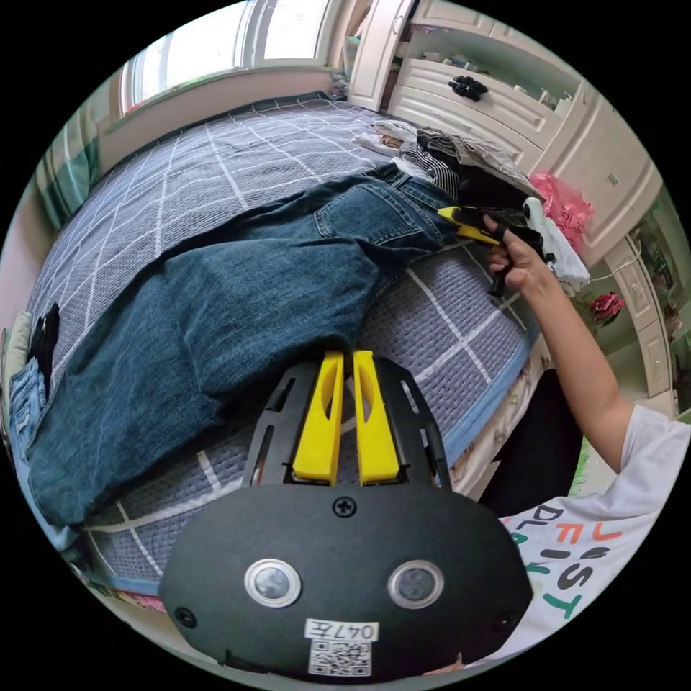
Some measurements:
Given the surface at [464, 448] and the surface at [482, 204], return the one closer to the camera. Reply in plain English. In this photo, of the surface at [464, 448] and the surface at [482, 204], the one closer to the camera is the surface at [464, 448].
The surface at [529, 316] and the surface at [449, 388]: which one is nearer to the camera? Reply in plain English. Comparing the surface at [529, 316] with the surface at [449, 388], the nearer to the camera is the surface at [449, 388].
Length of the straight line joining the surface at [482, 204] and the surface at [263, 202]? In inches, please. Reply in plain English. The distance separating the surface at [482, 204] and the surface at [263, 202] is roughly 17.7 in.
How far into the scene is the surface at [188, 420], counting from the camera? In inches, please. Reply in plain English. The depth of the surface at [188, 420] is 5.8 in.
